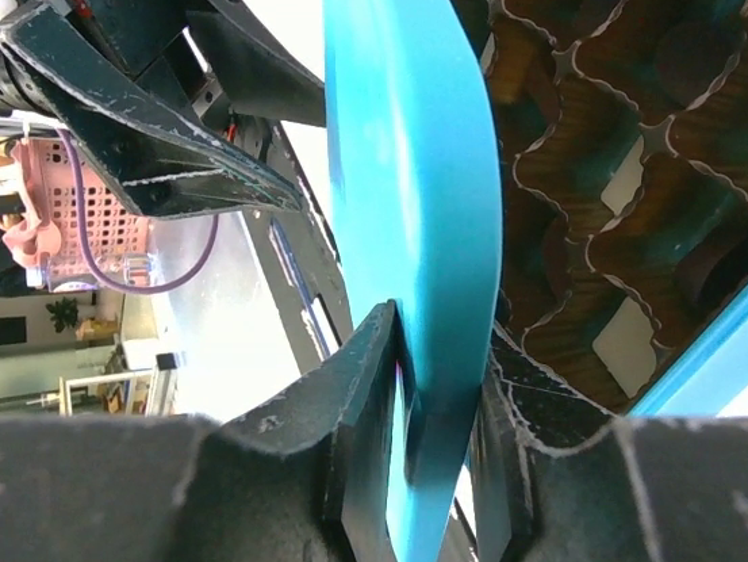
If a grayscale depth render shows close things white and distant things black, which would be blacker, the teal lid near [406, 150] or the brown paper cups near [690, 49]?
The brown paper cups

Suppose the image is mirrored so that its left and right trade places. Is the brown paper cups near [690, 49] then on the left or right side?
Left

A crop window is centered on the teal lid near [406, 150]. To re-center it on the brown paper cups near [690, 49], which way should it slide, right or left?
Right

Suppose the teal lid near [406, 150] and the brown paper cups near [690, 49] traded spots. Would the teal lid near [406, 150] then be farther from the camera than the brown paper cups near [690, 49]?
Yes

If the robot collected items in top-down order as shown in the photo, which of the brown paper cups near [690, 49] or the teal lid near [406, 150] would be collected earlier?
The brown paper cups

